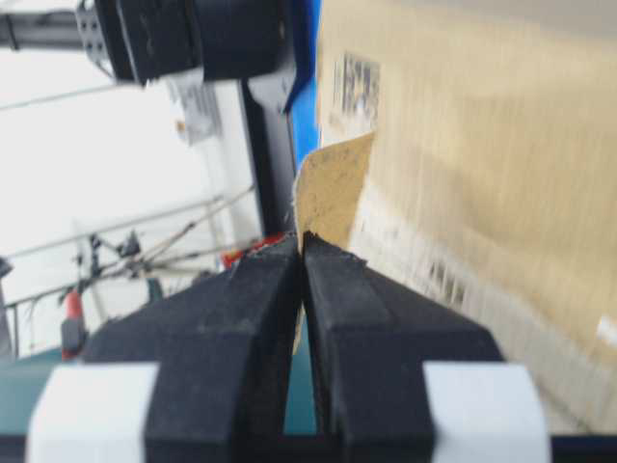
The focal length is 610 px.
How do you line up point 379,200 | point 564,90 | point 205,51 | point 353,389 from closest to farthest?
point 353,389, point 564,90, point 379,200, point 205,51

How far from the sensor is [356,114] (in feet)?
0.82

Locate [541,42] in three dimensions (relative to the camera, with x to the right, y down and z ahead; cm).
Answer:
(6.0, -4.5, 14.9)

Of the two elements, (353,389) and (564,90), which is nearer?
(353,389)

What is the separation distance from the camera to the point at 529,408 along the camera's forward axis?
64 mm

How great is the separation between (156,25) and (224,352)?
0.55 m

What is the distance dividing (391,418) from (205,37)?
55.2cm

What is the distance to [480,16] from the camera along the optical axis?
172mm

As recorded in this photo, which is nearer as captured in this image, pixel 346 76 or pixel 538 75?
pixel 538 75

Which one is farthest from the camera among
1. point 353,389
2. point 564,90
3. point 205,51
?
point 205,51

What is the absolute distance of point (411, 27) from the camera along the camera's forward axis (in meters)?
0.20

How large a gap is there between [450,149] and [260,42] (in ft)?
1.42

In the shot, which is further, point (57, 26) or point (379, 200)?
point (57, 26)

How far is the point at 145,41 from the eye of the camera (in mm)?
567

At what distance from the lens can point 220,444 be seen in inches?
2.33

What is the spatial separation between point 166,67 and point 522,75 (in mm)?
478

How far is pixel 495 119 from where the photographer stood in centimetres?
17.0

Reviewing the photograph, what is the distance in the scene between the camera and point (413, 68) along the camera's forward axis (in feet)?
0.67

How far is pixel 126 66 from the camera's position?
59.1 centimetres

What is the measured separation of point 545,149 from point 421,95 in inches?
2.26

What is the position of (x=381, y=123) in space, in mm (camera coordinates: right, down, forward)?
(32, -39, 232)

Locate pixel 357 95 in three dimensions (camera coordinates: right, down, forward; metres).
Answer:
(0.024, -0.053, 0.245)
